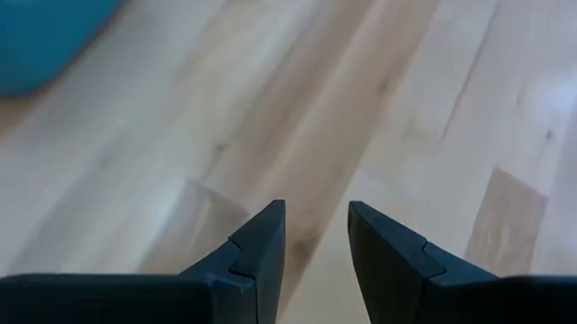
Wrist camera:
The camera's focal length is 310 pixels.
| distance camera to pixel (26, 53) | 14 centimeters |
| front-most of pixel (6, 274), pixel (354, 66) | pixel (6, 274) |
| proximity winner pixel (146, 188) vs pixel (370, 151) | pixel (146, 188) |
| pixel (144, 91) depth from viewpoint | 19 centimeters |
